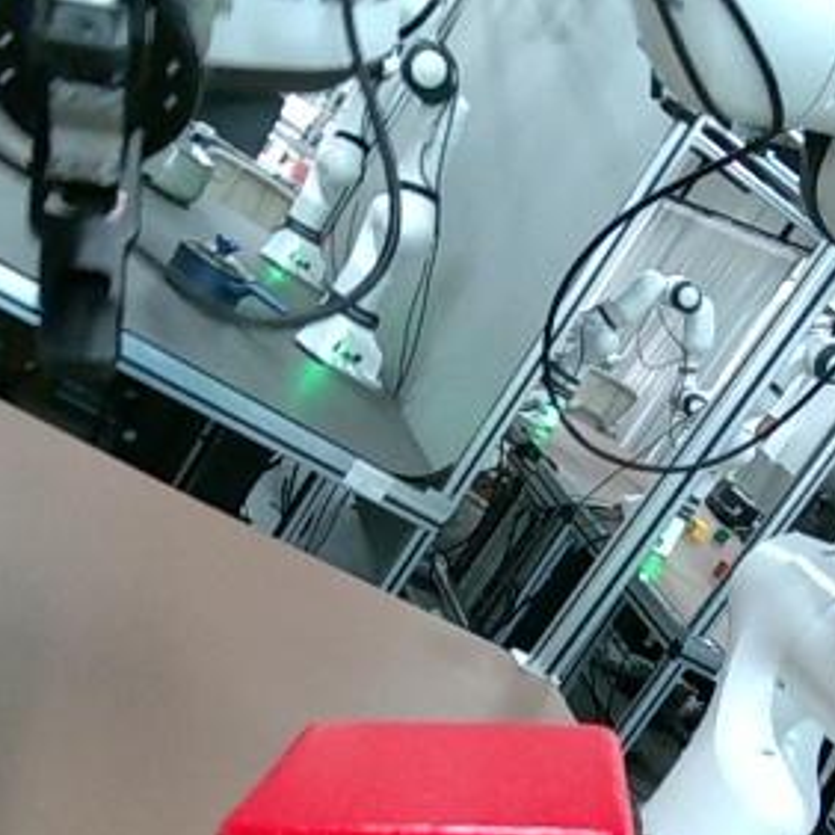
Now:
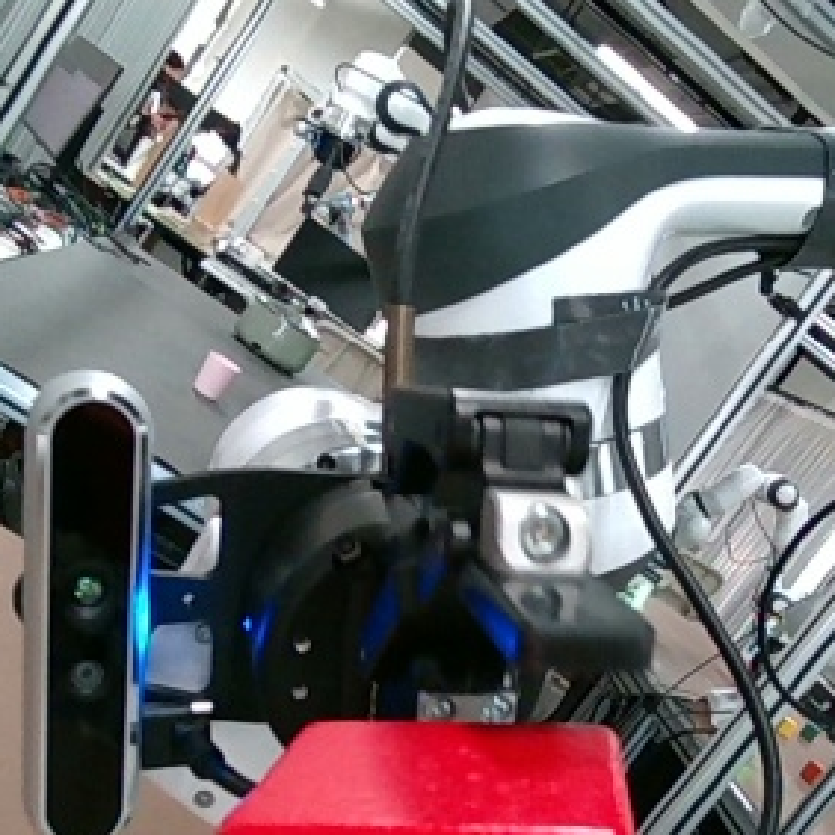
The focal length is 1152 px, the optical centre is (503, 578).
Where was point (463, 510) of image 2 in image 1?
moved
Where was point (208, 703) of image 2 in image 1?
moved
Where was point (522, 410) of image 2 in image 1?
moved
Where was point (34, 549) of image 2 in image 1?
moved
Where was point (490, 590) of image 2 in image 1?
moved
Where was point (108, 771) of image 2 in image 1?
moved
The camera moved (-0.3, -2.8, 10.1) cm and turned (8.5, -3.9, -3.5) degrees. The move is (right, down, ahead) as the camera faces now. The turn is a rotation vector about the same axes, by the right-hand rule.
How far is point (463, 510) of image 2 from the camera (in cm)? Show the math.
Match in image 1: it moved, so can't triangulate
Depth by eye: about 23.5 cm
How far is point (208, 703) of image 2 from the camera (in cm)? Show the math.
Match in image 1: it moved, so can't triangulate
Depth by eye: about 29.0 cm
